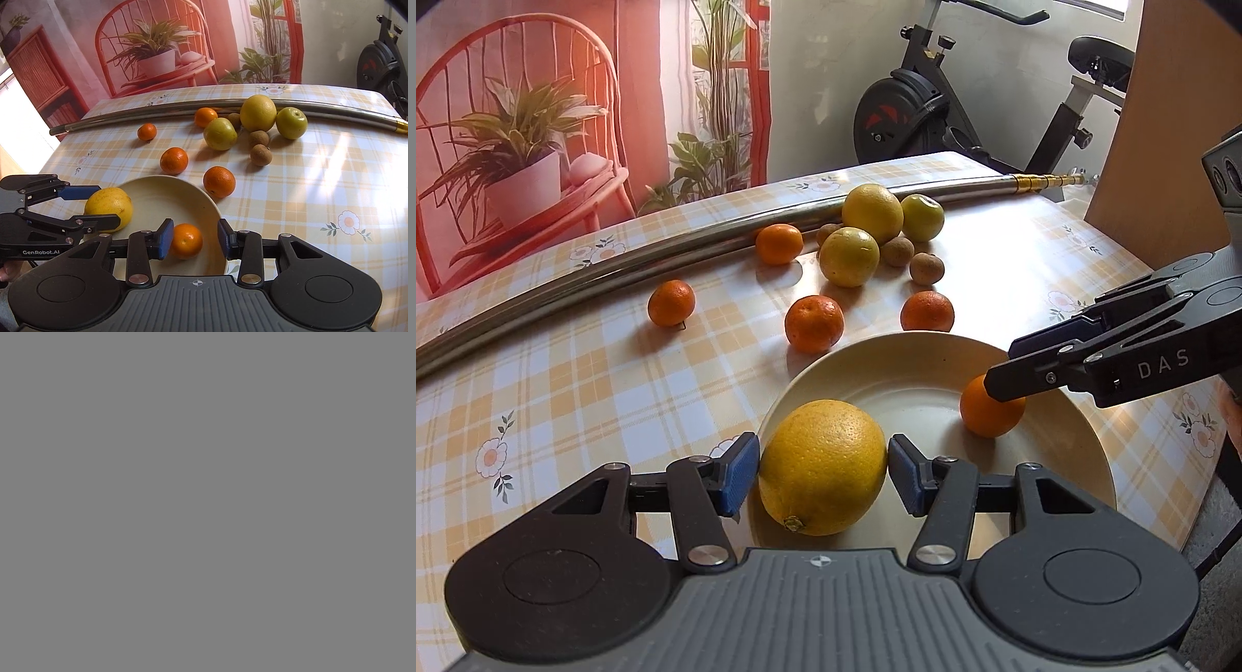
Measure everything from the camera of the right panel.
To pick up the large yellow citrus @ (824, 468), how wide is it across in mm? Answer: My estimate is 45 mm.
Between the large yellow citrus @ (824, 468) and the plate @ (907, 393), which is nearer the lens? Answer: I'd say the large yellow citrus.
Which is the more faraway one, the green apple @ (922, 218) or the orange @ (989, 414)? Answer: It would be the green apple.
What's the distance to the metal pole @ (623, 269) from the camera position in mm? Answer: About 280 mm from the camera.
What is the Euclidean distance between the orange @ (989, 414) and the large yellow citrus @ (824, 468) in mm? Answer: I get 106 mm.
